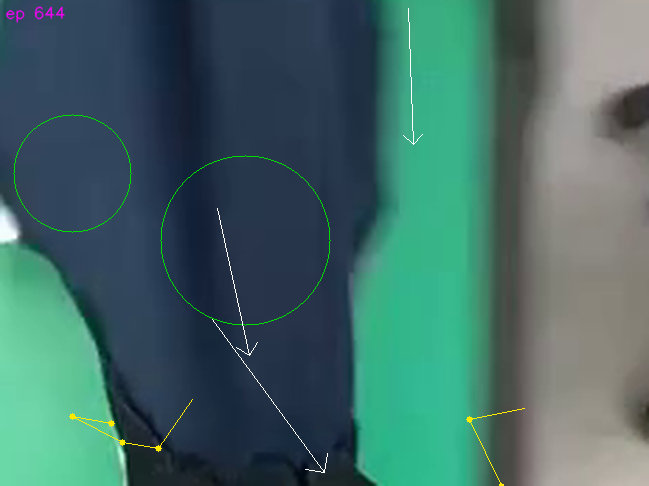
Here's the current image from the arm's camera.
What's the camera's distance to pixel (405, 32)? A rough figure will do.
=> Estimated at 0.36 meters.
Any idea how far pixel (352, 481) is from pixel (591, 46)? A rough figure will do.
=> Roughly 1.26 meters in a straight line.
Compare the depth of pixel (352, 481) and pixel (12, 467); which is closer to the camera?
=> Pixel (352, 481), it seems.
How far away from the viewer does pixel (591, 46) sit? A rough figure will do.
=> Estimated at 1.28 meters.
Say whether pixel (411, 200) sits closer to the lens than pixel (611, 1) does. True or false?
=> true
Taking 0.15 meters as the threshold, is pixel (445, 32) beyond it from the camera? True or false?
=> true
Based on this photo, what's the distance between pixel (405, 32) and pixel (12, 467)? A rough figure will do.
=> approx 0.22 meters
